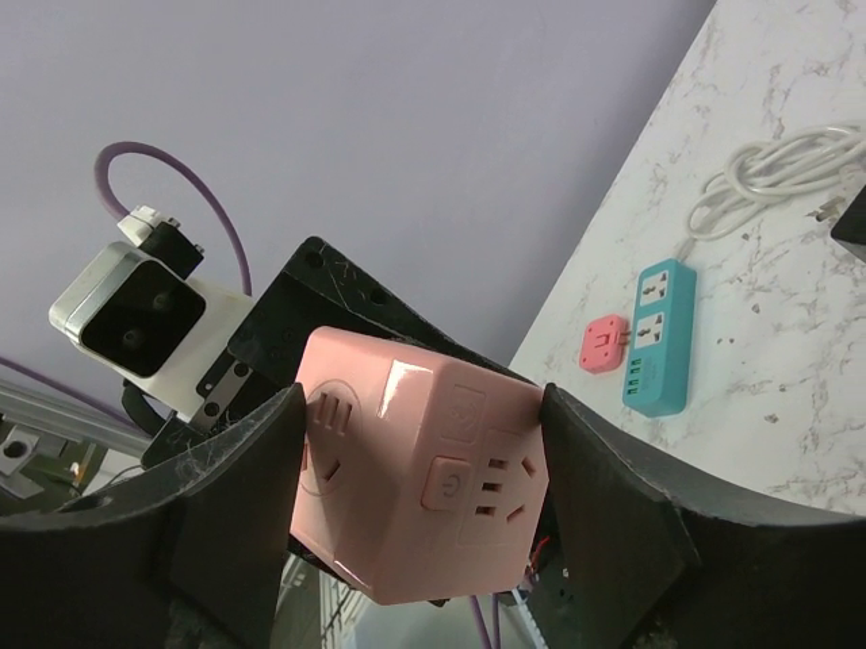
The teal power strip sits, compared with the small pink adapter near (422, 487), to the right in the photo.
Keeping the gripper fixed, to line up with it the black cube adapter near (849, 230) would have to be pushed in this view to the left.
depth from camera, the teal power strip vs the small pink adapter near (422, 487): farther
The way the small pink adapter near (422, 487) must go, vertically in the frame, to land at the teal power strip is up.
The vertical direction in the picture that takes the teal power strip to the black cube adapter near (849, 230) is up.
